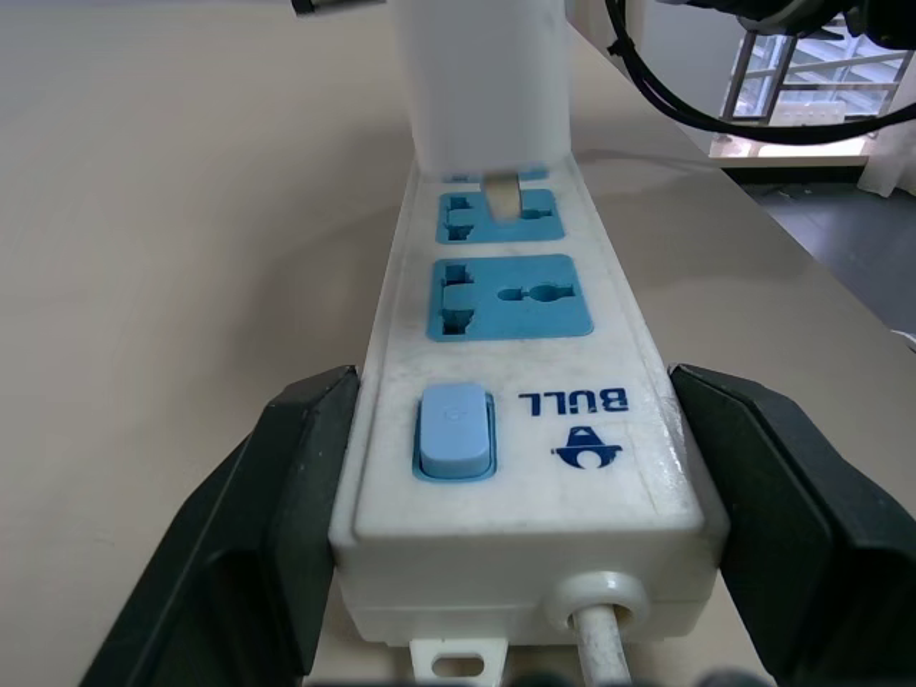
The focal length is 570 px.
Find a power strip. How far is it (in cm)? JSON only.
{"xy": [593, 508], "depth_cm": 7.9}
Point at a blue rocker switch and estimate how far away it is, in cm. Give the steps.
Location: (455, 447)
Opposite edges: (418, 432), (493, 432)
Size in the image = 493 - 418 = 75 px
Physical size ≈ 1.1 cm
Depth = focal length × physical size / size in the image = 570 × 1.1 / 75 = 8.4 cm
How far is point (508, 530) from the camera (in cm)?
7.8
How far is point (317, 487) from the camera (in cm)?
7.6
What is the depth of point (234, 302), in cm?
18.6
